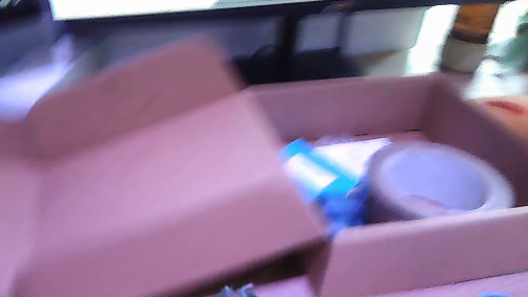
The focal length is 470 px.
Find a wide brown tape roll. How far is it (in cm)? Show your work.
Position in the image: (437, 181)
Opposite edges: (364, 185), (498, 171)
Apparent size = √((498 - 364)² + (185 - 171)²) = 135 px
True size ≈ 10.8 cm
Depth = focal length × true size / apparent size = 470 × 10.8 / 135 = 37.6 cm
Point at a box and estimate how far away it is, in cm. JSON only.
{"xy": [421, 247], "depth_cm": 31.0}
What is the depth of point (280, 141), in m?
0.482
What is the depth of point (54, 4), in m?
0.406
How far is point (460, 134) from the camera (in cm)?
45.4
